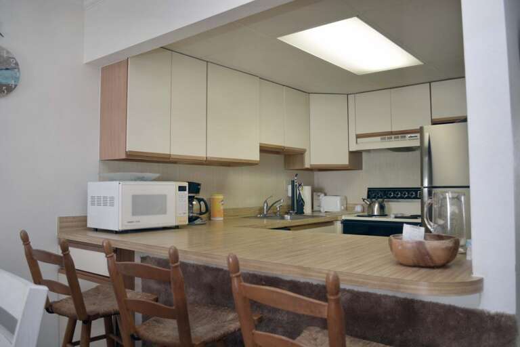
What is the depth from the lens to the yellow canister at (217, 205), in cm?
361.6
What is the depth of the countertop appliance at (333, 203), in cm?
472.8
